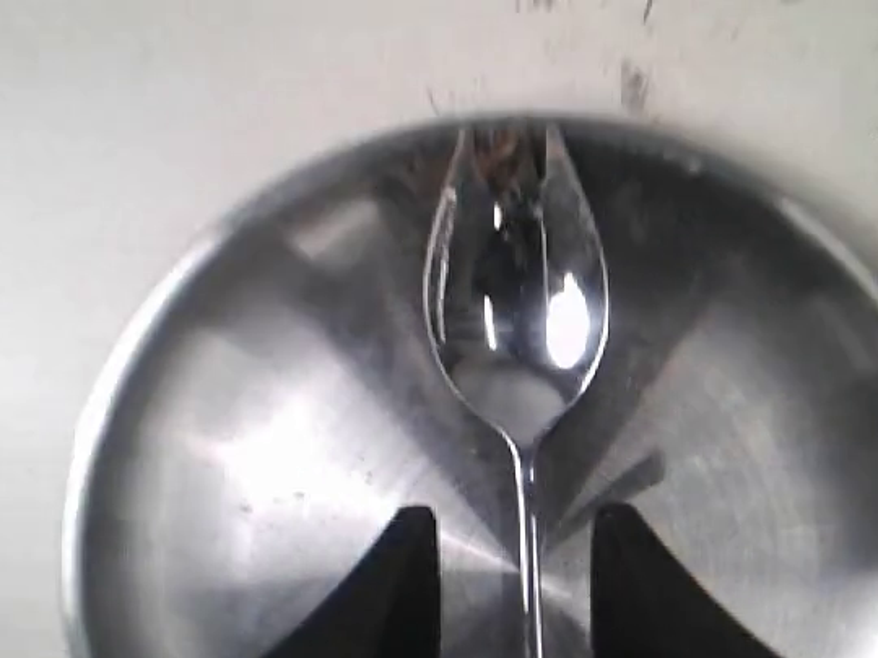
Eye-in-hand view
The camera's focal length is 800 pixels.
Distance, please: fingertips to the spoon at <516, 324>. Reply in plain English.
Straight-line range from the fingertips to the spoon at <516, 324>: 0.063 metres.
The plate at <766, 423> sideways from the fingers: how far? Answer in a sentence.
The sideways correction needed to align the end effector with the plate at <766, 423> is 0.059 metres to the right.
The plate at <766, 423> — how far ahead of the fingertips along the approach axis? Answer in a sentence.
In the pointing direction, the distance still to close between the jaws and the plate at <766, 423> is 0.067 metres.
